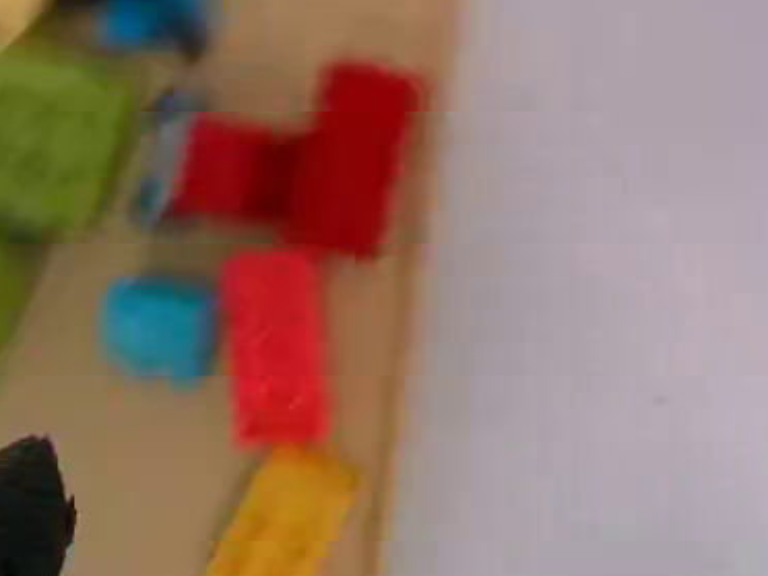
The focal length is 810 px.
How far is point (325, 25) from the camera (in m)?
0.288
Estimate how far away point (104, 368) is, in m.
0.287
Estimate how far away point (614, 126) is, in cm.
28.4
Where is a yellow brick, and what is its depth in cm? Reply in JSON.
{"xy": [277, 539], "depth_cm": 26.2}
